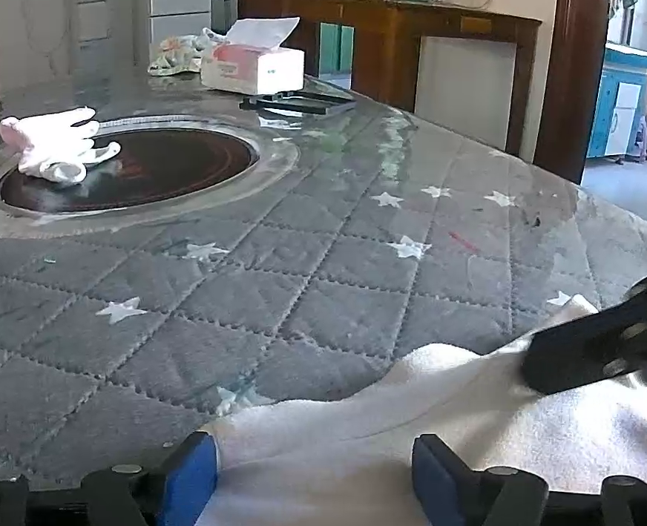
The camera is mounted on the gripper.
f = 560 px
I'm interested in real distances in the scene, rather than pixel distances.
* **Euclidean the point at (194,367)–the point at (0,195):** 29.3 cm
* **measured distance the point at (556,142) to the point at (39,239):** 222.1 cm
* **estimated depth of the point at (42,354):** 21.9 cm
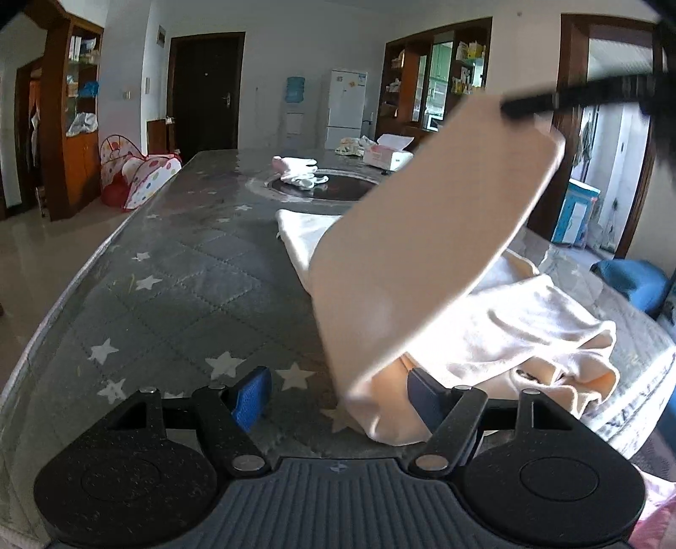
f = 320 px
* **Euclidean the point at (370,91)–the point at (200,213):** 448.1 cm
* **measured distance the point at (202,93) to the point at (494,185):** 467.4 cm
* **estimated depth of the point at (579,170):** 259.8 cm
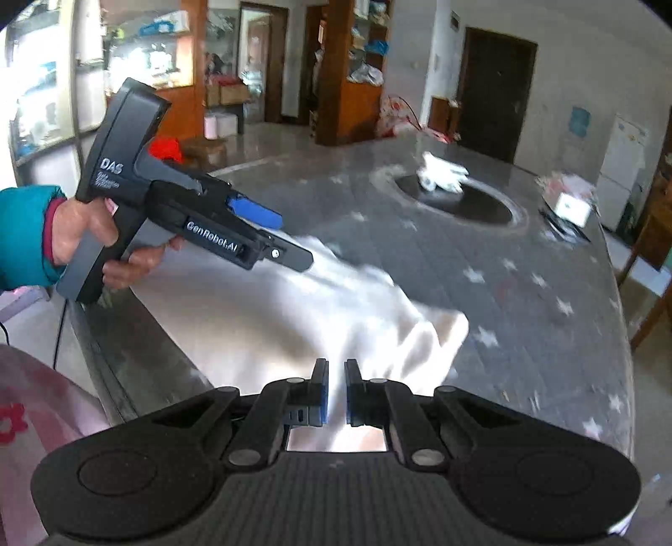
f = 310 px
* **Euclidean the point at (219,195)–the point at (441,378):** 23.9 cm
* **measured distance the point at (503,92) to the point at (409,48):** 146.1 cm
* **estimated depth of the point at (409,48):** 282.4 cm
